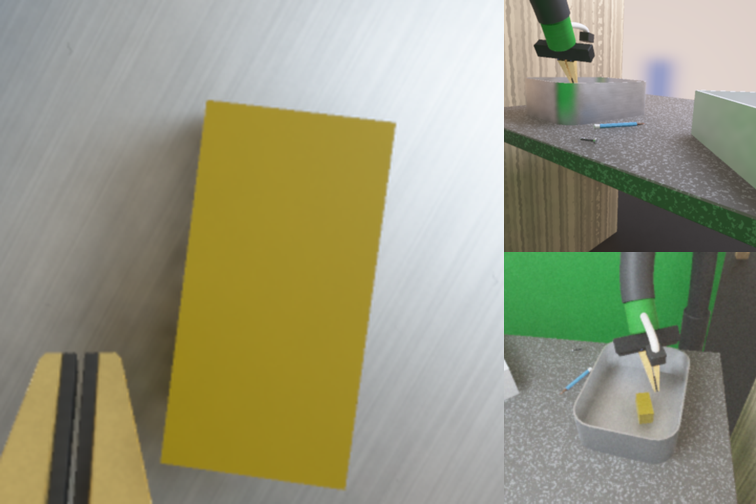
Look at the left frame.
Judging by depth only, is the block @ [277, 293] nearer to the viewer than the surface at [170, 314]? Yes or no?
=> yes
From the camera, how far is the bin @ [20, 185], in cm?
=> 17.5
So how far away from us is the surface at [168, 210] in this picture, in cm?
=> 17.8
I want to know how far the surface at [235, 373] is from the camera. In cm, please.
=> 14.7
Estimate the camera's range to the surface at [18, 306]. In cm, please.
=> 17.8
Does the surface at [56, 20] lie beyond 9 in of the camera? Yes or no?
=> no
